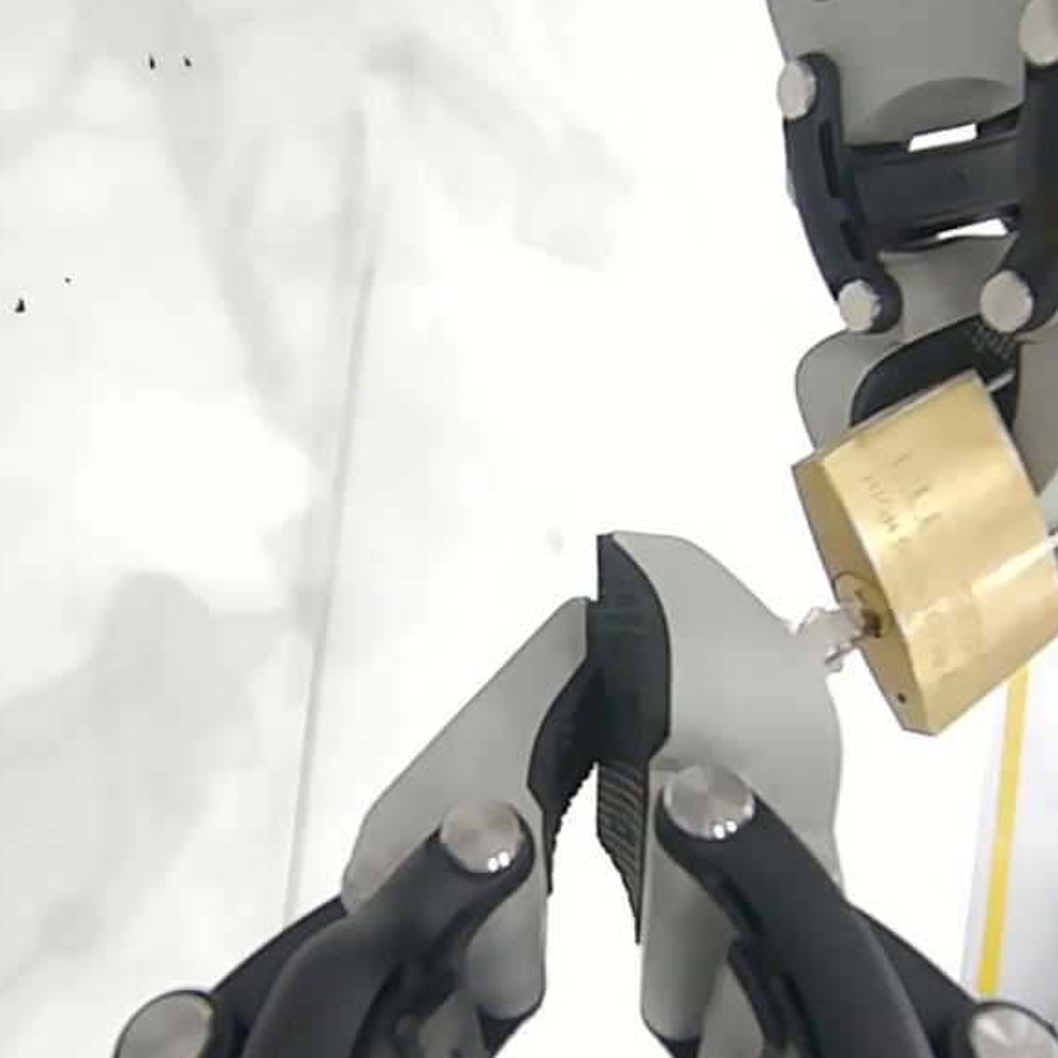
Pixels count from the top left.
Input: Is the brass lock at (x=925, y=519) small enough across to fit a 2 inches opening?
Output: Yes.
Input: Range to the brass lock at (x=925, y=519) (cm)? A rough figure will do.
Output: About 13 centimeters.
